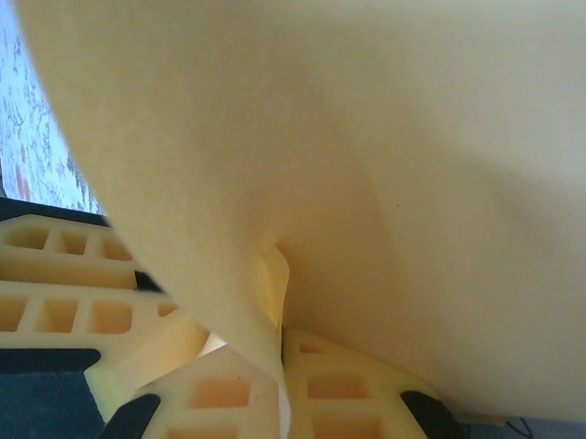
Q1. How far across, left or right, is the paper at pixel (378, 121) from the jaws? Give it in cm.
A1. right 1.7

